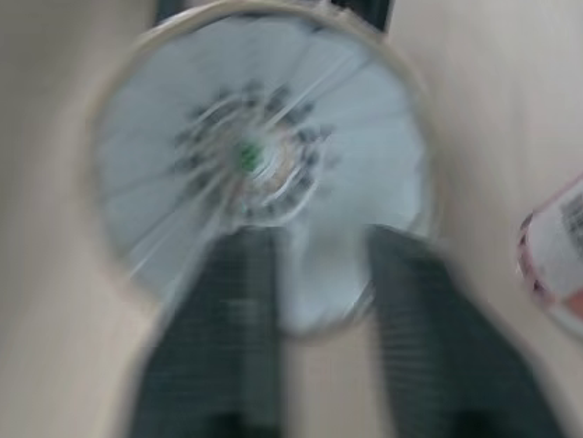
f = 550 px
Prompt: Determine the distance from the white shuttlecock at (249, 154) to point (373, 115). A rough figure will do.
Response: 3 cm

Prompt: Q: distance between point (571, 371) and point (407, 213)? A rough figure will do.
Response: 14 cm

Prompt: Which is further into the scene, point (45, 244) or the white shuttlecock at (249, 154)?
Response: point (45, 244)

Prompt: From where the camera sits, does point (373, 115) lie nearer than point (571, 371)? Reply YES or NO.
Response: YES

